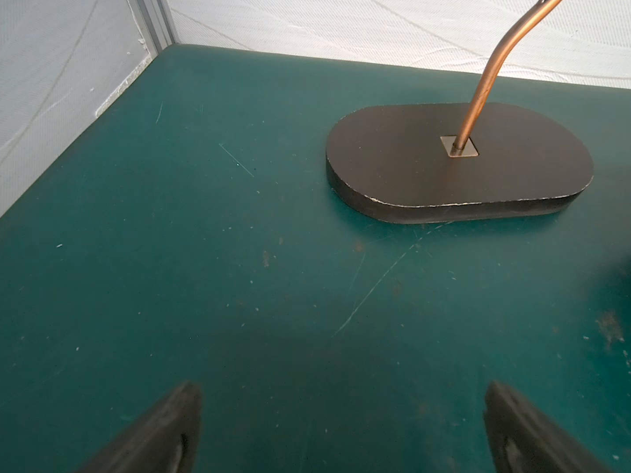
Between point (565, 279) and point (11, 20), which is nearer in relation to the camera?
point (565, 279)

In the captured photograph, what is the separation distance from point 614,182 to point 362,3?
284 mm

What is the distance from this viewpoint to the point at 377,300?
17.5 centimetres

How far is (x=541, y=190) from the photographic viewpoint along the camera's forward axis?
0.643ft

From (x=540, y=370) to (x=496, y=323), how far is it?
0.095 feet

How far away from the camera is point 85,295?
0.615 ft

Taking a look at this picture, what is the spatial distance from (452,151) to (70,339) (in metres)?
0.268

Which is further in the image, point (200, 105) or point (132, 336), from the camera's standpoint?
point (200, 105)

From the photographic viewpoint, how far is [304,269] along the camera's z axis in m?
0.189

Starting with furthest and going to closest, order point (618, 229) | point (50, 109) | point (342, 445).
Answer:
point (50, 109), point (618, 229), point (342, 445)

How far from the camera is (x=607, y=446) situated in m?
0.126

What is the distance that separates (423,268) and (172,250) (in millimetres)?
163

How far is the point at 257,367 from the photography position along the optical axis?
0.515 ft

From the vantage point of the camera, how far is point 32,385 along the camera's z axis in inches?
6.30

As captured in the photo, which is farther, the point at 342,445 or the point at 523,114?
the point at 523,114

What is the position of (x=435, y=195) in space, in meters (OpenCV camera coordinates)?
(0.084, -0.027, 0.197)

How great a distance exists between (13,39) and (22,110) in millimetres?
49

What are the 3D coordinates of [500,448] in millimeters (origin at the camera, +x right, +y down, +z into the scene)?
(55, 59, 83)

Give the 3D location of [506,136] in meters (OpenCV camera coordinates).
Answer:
(0.160, -0.078, 0.231)

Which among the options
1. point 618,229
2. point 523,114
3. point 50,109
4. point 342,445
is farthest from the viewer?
point 50,109

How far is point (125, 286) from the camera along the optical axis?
0.190m

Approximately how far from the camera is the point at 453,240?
19.7cm

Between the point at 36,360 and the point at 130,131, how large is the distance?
188mm
